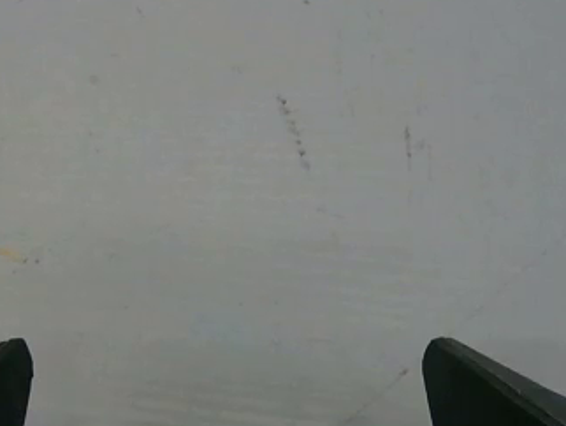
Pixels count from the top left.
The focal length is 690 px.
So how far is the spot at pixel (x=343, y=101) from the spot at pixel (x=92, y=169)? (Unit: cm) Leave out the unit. 9.1
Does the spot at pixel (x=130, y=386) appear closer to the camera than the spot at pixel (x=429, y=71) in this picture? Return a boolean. True
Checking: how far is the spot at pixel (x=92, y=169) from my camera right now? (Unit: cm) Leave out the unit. 22.9
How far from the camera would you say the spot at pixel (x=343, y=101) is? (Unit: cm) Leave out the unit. 25.0
